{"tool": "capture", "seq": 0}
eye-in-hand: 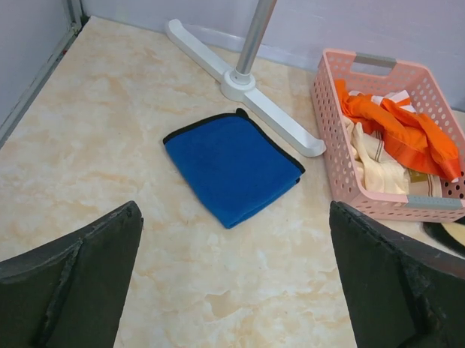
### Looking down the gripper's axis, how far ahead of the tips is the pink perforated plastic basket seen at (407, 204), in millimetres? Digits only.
145

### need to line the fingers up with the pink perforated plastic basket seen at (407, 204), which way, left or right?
right

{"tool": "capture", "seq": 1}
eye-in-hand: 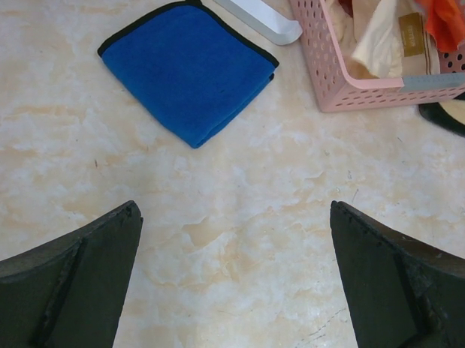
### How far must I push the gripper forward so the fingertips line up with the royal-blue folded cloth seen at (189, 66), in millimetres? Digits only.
252

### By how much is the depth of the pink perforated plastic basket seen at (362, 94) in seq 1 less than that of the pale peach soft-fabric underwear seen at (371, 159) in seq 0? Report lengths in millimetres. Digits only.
124

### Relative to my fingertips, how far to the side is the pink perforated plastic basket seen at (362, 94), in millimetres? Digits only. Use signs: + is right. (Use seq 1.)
+138

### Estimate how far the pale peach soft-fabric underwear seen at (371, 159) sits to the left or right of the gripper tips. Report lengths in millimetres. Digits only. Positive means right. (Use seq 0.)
+200

